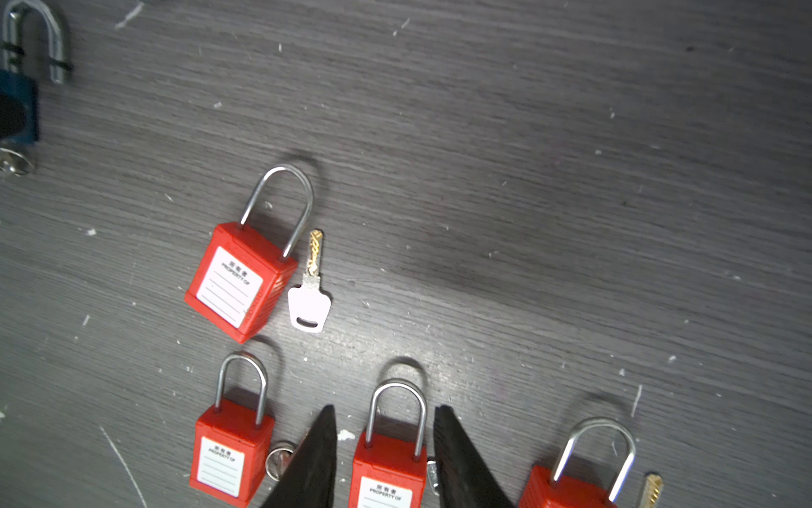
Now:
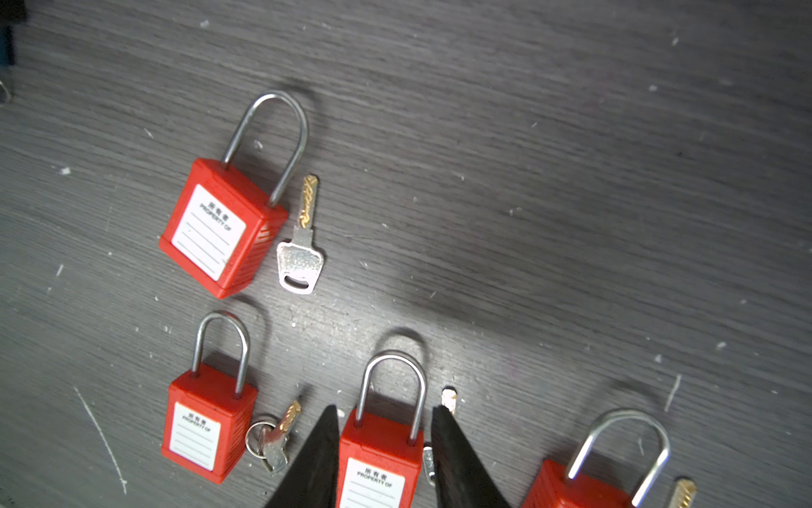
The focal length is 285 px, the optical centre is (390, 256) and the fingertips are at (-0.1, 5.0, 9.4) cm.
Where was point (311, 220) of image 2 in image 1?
[318, 268]
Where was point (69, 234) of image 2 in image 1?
[95, 287]
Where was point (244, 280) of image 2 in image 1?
[260, 324]
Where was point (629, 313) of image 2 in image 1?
[595, 335]
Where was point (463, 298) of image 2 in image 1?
[454, 329]
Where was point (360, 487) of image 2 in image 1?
[373, 502]
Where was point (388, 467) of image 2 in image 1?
[397, 482]
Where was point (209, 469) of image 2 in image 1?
[235, 496]
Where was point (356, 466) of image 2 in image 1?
[369, 484]
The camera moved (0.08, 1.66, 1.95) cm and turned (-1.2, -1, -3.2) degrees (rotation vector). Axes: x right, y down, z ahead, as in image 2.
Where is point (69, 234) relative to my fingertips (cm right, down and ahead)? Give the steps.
Same point in image 1: (95, 287)
Lens distortion: small
Corrected for the turn = (95, 287) rotated by (1.2, 1, 3.2) degrees = (104, 264)
Shift in x = 104 - 69 = 35 px
Pixels from centre = 104 - 390 = -286 px
Depth = (focal length * move right - pixels from centre * move ahead) / shift = (285 * 0.08 - (-286) * 1.95) / 35 = (22.8 - (-557.7)) / 35 = 580.5 / 35 = 16.6 cm
Right of the camera = (x - centre x) * depth / focal length = (69 - 390) * 16.6 / 285 = -18.7 cm
Down from the camera = (y - centre y) * depth / focal length = (234 - 256) * 16.6 / 285 = -1.3 cm
From the fingertips = (right, down, depth) - fingertips = (-18.7, -1.3, 16.6) - (-0.1, 5.0, 9.4) = (-18.6, -6.3, 7.2) cm
Between the fingers? no
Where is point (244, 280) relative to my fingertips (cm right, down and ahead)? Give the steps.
Same point in image 1: (260, 324)
Lens distortion: small, but non-square pixels can throw off triangulation
Depth ≈ 13.7 cm
Right of the camera = (x - centre x) * depth / focal length = (244 - 390) * 13.7 / 285 = -7.0 cm
Down from the camera = (y - centre y) * depth / focal length = (280 - 256) * 13.7 / 285 = 1.2 cm
From the fingertips = (right, down, depth) - fingertips = (-7.0, 1.2, 13.7) - (-0.1, 5.0, 9.4) = (-6.9, -3.8, 4.3) cm
Between the fingers? no
